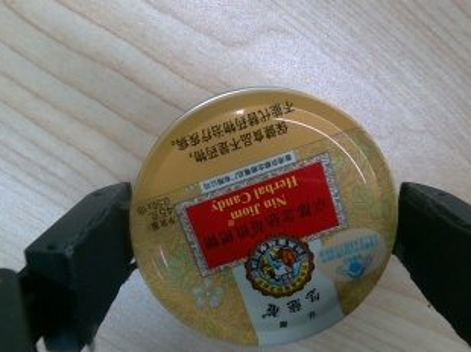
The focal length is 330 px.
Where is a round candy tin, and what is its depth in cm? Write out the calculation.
Location: (263, 208)
Endpoints: (131, 216), (395, 216)
Size in pixels = 395 - 131 = 264 px
Actual size ≈ 6.0 cm
Depth = focal length · actual size / size in pixels = 330 · 6.0 / 264 = 7.5 cm
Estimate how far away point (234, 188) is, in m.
0.07
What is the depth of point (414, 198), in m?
0.08
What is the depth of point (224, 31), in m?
0.10
